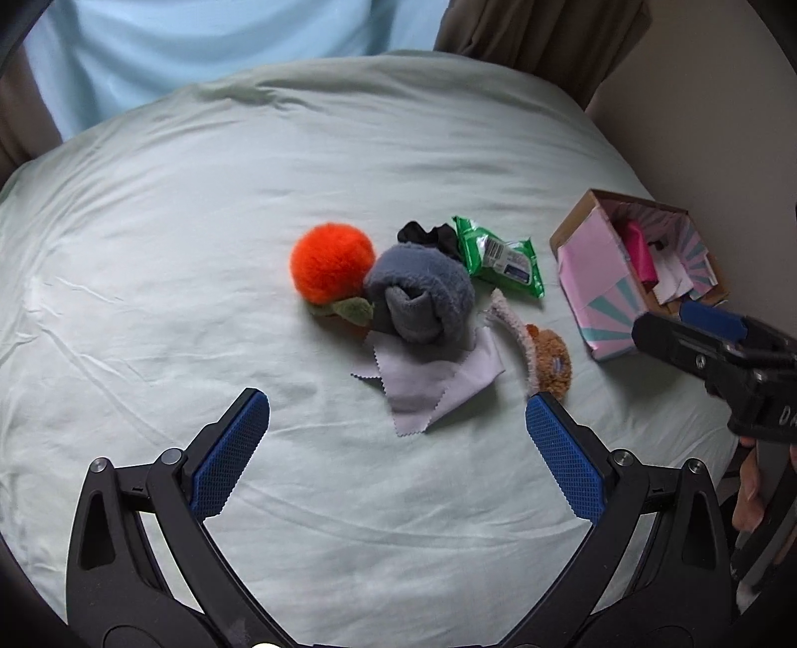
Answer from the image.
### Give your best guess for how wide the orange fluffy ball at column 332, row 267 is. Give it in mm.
72

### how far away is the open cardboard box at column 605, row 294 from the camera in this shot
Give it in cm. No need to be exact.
27

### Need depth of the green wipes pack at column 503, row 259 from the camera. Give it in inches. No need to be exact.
12

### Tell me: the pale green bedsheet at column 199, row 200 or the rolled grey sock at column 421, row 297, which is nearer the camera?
rolled grey sock

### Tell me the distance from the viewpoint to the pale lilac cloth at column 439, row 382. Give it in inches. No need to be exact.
10

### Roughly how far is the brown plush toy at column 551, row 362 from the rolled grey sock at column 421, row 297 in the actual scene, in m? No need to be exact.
0.14

